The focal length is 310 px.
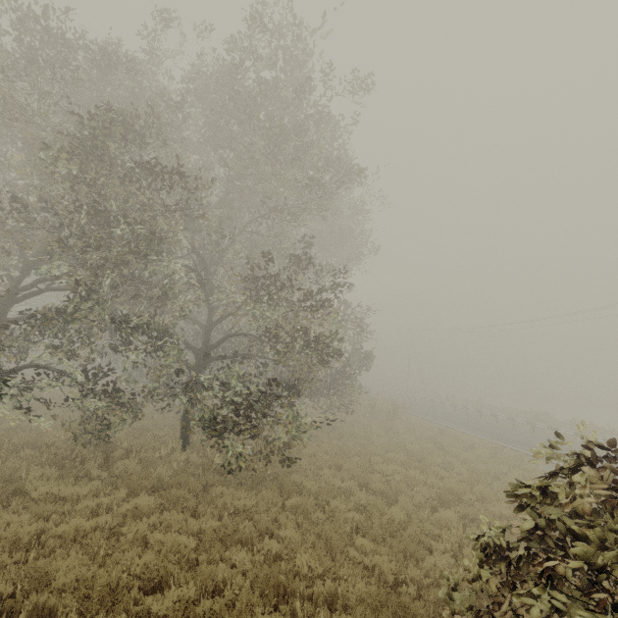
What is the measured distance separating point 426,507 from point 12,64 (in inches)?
712

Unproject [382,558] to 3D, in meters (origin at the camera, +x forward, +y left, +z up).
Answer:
(6.36, -1.48, -5.07)

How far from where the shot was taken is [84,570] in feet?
16.6

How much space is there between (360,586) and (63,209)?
10735 millimetres

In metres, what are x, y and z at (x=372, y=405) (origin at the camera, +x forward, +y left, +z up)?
(25.30, -5.10, -7.80)

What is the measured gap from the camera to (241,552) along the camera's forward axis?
6.10m

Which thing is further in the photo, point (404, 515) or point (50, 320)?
point (50, 320)

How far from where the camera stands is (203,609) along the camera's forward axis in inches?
188

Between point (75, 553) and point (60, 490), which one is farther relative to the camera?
point (60, 490)

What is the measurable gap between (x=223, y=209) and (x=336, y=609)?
1282 cm

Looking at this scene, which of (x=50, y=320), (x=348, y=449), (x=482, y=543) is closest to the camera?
(x=482, y=543)

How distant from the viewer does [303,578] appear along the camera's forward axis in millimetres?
5797

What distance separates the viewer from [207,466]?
10.8 metres

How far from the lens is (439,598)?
5628mm

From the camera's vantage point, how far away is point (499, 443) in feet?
65.7

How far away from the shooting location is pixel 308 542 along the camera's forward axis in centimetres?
708

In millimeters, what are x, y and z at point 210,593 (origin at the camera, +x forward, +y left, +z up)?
(5278, 1663, -4805)

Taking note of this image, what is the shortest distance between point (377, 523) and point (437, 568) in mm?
1536

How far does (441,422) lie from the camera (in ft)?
87.0

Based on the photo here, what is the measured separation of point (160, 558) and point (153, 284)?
7.45m

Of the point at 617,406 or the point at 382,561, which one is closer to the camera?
the point at 382,561

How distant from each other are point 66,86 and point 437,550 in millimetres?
16921

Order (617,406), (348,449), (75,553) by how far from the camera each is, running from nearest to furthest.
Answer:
(75,553)
(348,449)
(617,406)
